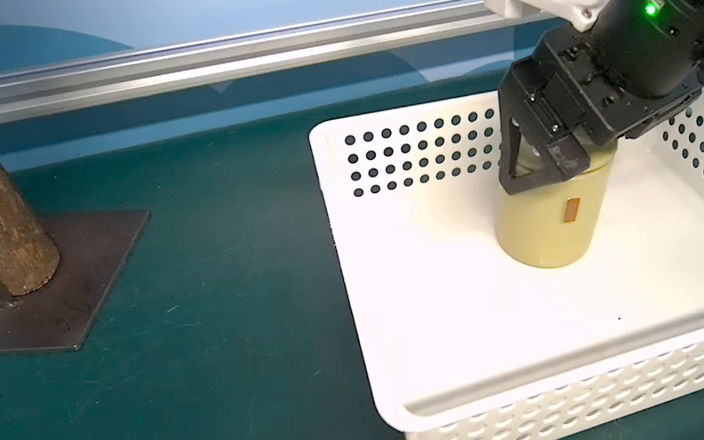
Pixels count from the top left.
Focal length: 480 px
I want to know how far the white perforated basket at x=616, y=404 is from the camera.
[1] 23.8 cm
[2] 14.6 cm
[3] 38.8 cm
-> 1
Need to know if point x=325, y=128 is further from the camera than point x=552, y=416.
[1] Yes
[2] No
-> 1
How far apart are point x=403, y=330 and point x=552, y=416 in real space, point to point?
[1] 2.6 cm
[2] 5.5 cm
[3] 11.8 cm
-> 3
